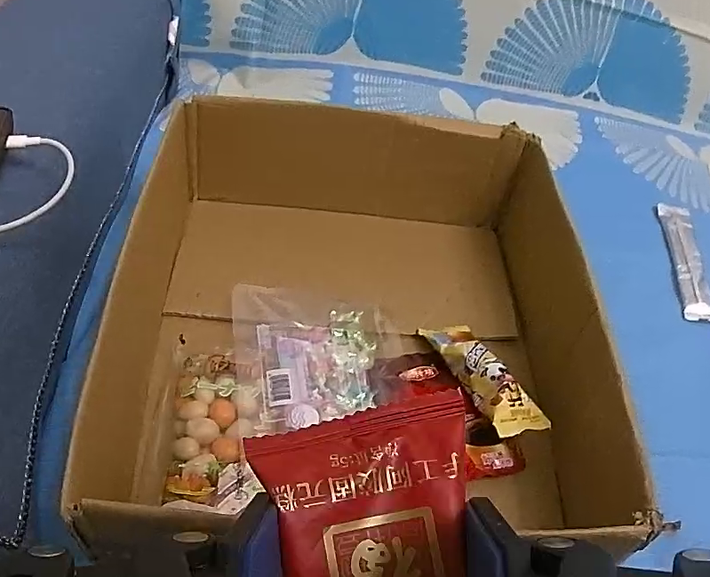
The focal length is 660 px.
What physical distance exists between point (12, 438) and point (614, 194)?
0.616 metres

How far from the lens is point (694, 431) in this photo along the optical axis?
47.2cm

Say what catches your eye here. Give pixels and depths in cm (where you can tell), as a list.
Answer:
- open brown cardboard box [350, 252]: 52.8 cm
- barcode label [298, 361]: 42.1 cm
- white charging cable [69, 175]

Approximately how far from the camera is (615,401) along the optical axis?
1.113 ft

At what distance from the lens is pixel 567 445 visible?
15.30 inches

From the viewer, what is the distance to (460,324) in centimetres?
48.8

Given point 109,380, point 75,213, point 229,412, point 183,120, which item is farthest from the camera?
point 183,120

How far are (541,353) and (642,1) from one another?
50.8 centimetres

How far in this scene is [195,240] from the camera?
514 millimetres

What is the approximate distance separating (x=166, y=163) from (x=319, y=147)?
12.7 cm

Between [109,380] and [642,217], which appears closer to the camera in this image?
[109,380]

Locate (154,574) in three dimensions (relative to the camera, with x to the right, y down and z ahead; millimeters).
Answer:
(-29, 40, 85)

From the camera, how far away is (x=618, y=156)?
0.727 m

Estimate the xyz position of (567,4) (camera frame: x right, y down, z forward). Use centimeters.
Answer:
(24.4, -33.7, 69.8)

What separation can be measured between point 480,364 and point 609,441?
104 millimetres

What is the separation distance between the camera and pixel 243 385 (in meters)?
0.399

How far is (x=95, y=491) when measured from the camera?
29.0 centimetres

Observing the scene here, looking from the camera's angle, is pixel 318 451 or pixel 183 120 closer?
pixel 318 451
